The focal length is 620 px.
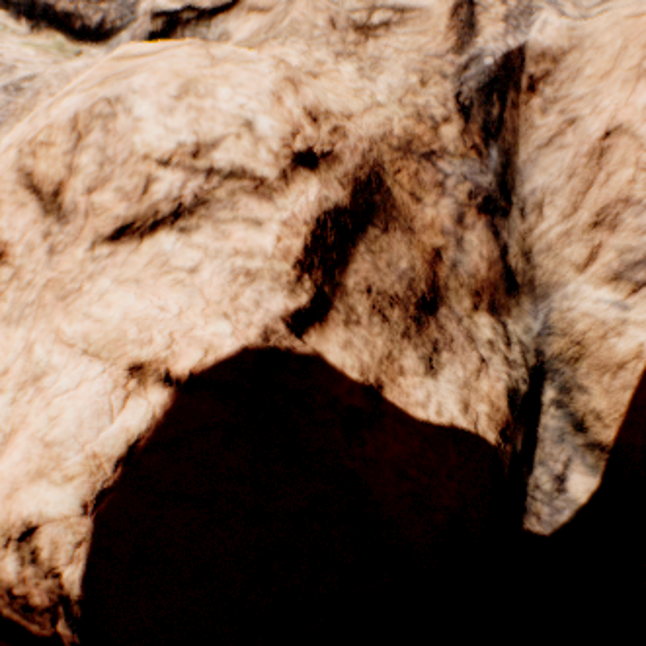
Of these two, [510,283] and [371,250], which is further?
[510,283]

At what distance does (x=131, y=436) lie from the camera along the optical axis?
2.39m

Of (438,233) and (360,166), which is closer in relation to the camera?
(360,166)

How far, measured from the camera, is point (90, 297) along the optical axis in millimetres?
2712

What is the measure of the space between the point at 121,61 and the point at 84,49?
10.0 ft

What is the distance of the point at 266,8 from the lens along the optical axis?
470cm

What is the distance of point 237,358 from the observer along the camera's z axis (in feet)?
7.94

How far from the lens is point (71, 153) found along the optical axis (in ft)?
10.4

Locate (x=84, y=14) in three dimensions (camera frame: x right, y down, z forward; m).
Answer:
(-2.09, -2.73, 6.34)

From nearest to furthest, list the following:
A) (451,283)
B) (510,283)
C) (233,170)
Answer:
(233,170) < (451,283) < (510,283)

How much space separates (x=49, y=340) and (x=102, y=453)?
623mm

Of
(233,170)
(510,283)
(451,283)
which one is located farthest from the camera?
(510,283)

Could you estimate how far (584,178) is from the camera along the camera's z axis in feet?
11.8

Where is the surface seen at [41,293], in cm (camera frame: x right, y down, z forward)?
(-121, -11, 296)

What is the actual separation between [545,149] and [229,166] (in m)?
2.03

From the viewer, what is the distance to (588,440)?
329cm

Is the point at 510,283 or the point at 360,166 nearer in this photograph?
the point at 360,166

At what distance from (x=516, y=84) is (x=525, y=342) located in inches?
65.9

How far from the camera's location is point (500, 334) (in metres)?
3.50

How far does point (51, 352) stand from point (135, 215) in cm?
67

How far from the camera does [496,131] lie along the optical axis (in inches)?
151

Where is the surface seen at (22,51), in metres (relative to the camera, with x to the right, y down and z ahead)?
(-2.49, -2.25, 5.99)

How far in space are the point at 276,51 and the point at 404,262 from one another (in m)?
1.51
